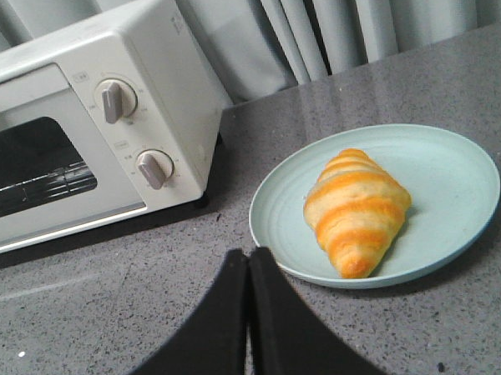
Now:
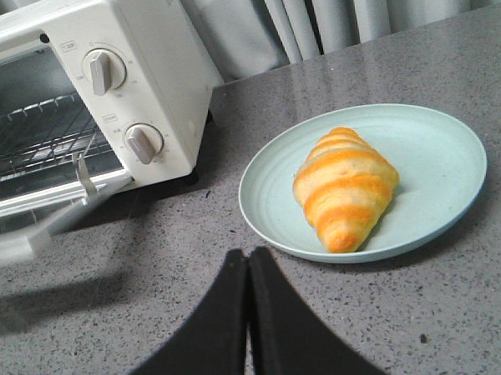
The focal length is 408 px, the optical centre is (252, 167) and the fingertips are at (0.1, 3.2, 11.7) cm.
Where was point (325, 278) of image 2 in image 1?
[338, 304]
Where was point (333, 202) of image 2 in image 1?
[345, 225]
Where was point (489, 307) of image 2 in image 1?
out of view
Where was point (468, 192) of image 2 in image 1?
[482, 213]
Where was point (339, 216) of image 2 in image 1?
[351, 241]
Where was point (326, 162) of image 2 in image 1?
[336, 185]
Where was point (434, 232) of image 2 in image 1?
[449, 255]
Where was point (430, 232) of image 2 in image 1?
[445, 255]
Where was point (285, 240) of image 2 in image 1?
[297, 265]
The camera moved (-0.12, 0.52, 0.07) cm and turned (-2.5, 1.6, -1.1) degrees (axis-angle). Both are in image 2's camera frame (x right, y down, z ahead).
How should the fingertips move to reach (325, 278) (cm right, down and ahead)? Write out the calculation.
Match in image 1: (338, 304)
Lens distortion: small
Corrected for the turn = (338, 304) rotated by (2.5, -1.6, 1.1) degrees = (323, 285)
Disparity in y = 285 - 278 = 7 px, too small to triangulate
Depth: about 29.7 cm
Right of the camera = (x - centre x) * depth / focal length = (325 - 252) * 29.7 / 408 = 5.3 cm
Down from the camera = (y - centre y) * depth / focal length = (278 - 167) * 29.7 / 408 = 8.1 cm
Offset = (right, down, depth) - fingertips = (5.3, 8.1, 29.7) - (0.1, 3.2, 11.7) = (5.2, 4.9, 18.0) cm
Would the fingertips close on that exact spot? no
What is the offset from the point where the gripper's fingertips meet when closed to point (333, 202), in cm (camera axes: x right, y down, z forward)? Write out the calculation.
Match in image 1: (345, 225)
Lens distortion: small
Corrected for the turn = (345, 225) rotated by (2.5, -1.6, 1.1) degrees = (332, 208)
Disparity in y = 208 - 202 = 6 px, too small to triangulate
Depth: about 30.2 cm
Right of the camera = (x - centre x) * depth / focal length = (333 - 252) * 30.2 / 408 = 6.0 cm
Down from the camera = (y - centre y) * depth / focal length = (202 - 167) * 30.2 / 408 = 2.6 cm
Offset = (right, down, depth) - fingertips = (6.0, 2.6, 30.2) - (0.1, 3.2, 11.7) = (5.9, -0.6, 18.5) cm
Would the fingertips close on that exact spot? no
